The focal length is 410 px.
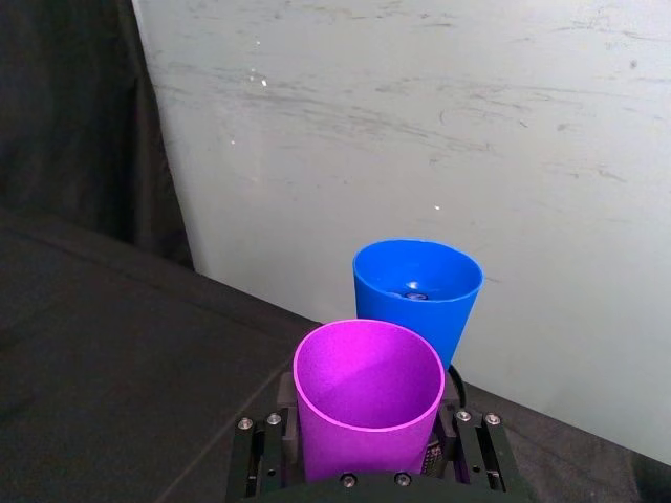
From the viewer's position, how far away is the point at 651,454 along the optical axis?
579 mm

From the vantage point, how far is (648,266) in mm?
481

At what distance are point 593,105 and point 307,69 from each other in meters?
0.38

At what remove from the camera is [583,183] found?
0.48 m

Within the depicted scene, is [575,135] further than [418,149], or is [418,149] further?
[418,149]

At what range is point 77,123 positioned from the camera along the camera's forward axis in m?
0.69

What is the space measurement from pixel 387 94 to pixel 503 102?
0.15 meters

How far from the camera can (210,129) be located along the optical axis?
2.565 ft

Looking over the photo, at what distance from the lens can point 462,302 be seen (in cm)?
18.2

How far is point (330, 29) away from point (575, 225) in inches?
16.33

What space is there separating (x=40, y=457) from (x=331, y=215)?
0.51 m

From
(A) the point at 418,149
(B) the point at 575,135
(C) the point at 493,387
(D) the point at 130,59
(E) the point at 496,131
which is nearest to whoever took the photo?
(B) the point at 575,135

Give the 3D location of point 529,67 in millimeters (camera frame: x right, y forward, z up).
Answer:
(220, 461, 208)

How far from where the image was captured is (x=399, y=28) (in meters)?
0.52

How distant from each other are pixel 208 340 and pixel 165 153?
1.756 feet

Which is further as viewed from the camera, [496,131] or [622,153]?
[496,131]

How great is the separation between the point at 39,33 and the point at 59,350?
0.51 meters

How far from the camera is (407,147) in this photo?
58.3cm

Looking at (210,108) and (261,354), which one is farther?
(210,108)

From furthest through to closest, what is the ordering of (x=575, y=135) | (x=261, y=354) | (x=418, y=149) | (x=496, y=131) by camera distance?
(x=418, y=149), (x=496, y=131), (x=575, y=135), (x=261, y=354)

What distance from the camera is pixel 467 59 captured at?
19.42 inches

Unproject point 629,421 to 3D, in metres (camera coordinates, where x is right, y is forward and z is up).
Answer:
(0.416, 0.578, -0.240)

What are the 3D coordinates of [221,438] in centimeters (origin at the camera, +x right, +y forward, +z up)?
(-8.6, 31.4, -14.3)
